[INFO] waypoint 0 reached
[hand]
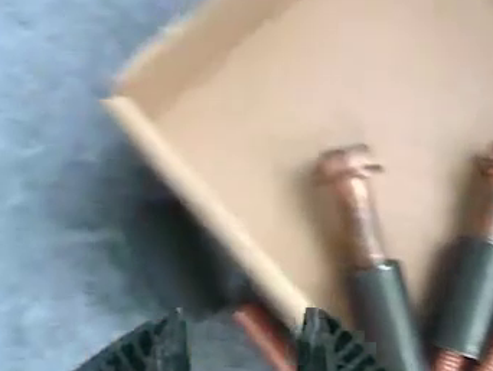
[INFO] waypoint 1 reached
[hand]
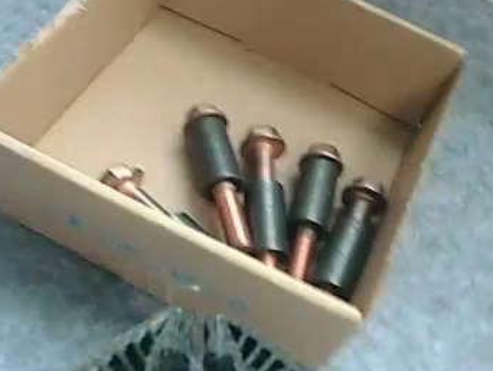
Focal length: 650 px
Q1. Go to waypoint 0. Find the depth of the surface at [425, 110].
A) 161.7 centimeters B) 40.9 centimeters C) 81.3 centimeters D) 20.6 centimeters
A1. D

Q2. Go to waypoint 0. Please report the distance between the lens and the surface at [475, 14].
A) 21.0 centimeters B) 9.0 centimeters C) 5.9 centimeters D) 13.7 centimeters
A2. A

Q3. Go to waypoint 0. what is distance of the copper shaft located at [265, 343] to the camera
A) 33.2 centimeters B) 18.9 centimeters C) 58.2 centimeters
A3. B

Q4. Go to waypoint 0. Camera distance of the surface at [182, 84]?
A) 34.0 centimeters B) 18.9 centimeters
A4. B

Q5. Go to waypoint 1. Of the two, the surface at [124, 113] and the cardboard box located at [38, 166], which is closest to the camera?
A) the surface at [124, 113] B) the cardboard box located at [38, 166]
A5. B

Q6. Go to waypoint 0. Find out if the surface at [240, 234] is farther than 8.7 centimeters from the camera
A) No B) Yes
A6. B

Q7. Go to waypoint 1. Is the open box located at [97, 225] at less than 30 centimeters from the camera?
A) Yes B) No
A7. A

